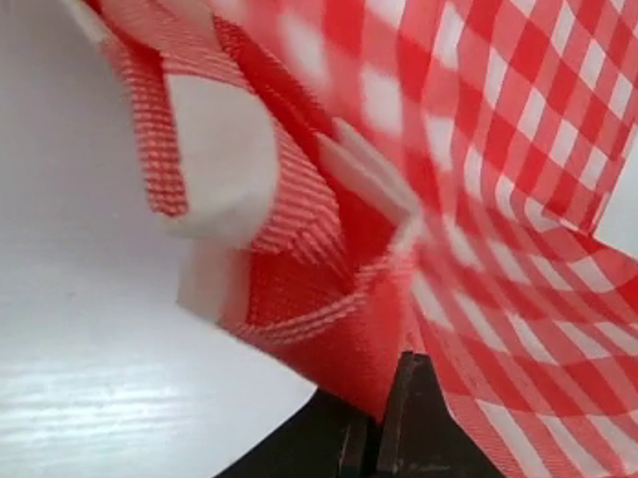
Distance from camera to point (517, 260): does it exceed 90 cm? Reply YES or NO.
NO
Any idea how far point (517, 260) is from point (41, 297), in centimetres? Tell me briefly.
~28.1 cm
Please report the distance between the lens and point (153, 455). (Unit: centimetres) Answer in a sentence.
Its depth is about 35.8 cm.
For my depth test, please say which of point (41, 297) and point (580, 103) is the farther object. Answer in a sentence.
Point (580, 103) is the more distant one.
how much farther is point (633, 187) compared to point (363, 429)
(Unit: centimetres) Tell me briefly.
Close to 54.6 cm.
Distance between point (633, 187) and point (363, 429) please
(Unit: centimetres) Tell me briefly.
About 62.1 cm.
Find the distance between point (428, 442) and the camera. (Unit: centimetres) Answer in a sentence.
The depth is 9.1 cm.
